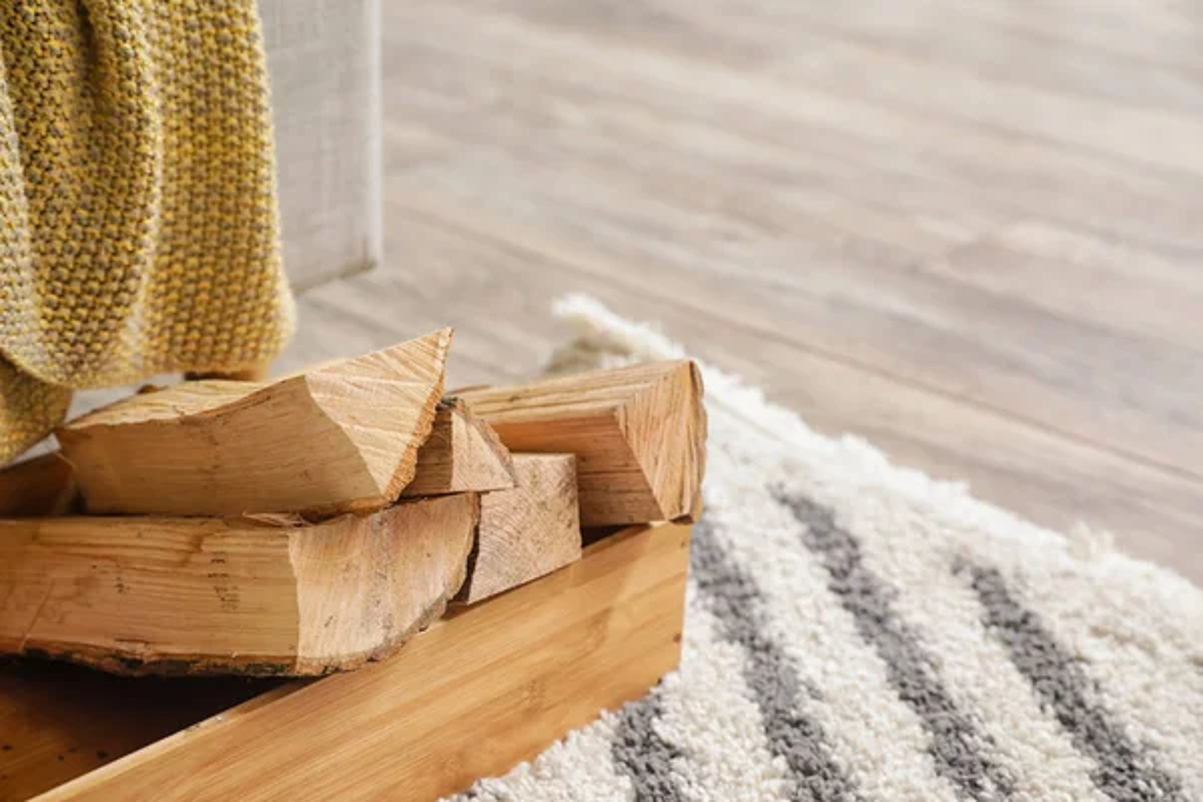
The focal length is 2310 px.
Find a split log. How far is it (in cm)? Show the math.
Pixel: (263, 438)
Endpoints: (79, 470), (432, 410)
Apparent size = √((432 − 79)² + (470 − 410)²) = 358 px
Real size ≈ 22.0 cm
Distance = focal length × real size / apparent size = 2310 × 22.0 / 358 = 142.0 cm
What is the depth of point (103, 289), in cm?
159.2
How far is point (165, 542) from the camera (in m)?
1.457
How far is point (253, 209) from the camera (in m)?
1.664
